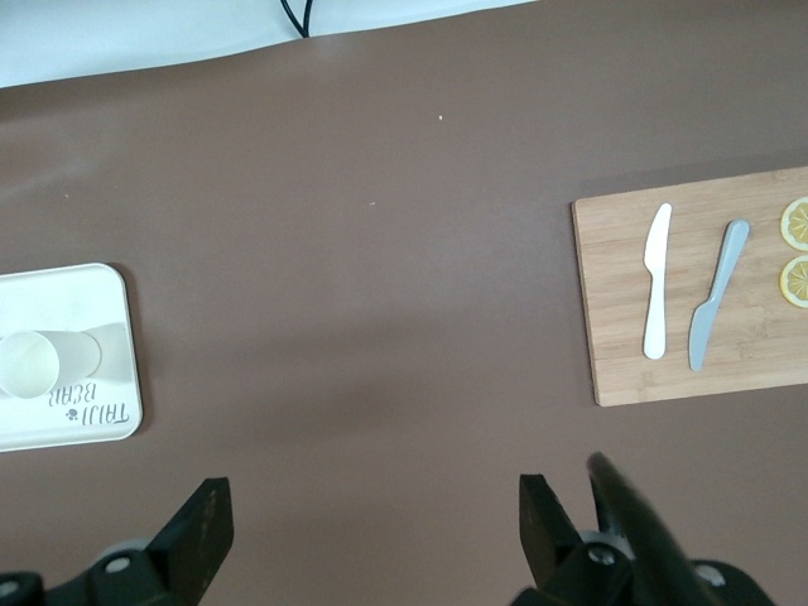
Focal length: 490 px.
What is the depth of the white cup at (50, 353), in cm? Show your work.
Physical size ~ 6.4 cm
Opposite edges: (50, 331), (50, 389)
Size in pixels = 389 - 331 = 58 px
Distance = focal length * physical size / size in pixels = 490 * 6.4 / 58 = 54.1 cm
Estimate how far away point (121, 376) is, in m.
0.603
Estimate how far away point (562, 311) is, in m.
0.564
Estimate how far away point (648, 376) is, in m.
0.547
